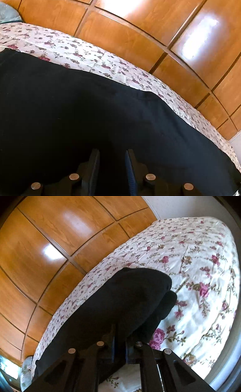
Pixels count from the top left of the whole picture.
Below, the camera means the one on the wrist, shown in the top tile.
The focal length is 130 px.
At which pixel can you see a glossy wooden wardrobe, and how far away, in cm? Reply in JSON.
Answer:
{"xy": [156, 25], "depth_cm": 48.8}

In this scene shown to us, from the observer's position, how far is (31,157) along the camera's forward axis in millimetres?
80

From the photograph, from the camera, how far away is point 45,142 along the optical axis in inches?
3.86

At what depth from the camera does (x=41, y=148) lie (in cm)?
9.2

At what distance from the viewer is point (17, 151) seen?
0.246 feet

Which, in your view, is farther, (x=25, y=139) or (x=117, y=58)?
(x=117, y=58)

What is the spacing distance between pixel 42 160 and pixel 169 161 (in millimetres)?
172

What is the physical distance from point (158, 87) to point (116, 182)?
41.7 cm

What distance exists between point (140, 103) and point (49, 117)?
6.01 inches

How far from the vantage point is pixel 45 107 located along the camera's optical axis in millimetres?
123

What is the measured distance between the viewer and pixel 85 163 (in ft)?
0.282

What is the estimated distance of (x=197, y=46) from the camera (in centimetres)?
52.1

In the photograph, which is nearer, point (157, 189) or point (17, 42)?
point (157, 189)

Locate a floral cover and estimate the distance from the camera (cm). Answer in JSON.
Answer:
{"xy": [65, 44], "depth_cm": 36.2}

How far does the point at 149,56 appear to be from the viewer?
569 millimetres

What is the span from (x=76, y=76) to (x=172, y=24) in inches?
20.48

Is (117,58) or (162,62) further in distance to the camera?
(162,62)

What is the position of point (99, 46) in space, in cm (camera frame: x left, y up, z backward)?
(9.0, 23.6, -54.4)

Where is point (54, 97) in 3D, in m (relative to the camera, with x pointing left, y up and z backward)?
(0.079, 0.003, -0.139)
